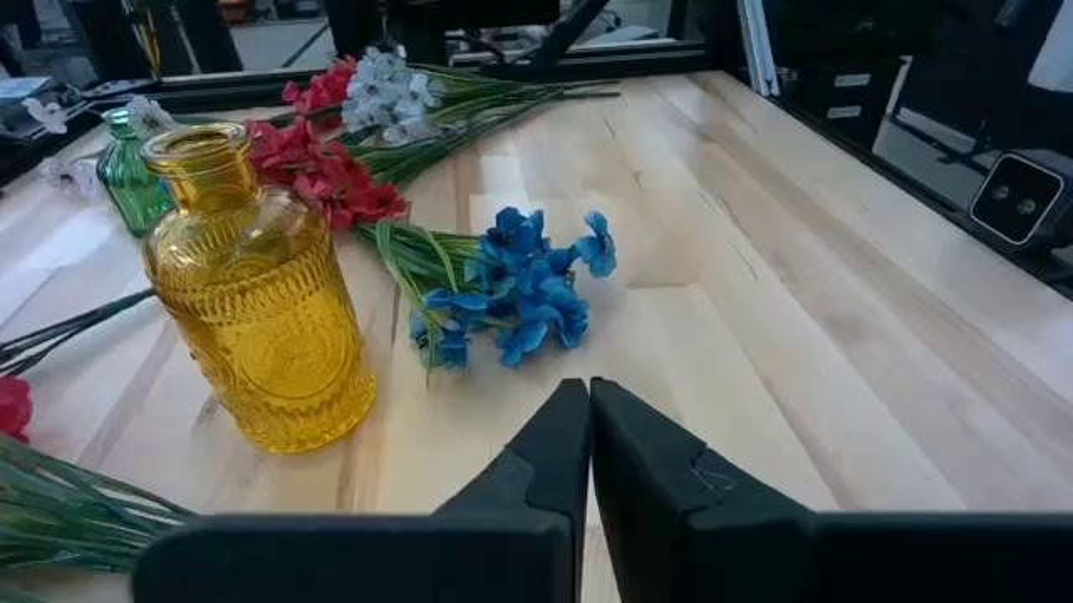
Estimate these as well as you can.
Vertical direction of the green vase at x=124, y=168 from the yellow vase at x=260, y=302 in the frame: up
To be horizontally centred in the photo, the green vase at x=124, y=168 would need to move right.
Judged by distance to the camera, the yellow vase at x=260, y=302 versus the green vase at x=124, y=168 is closer.
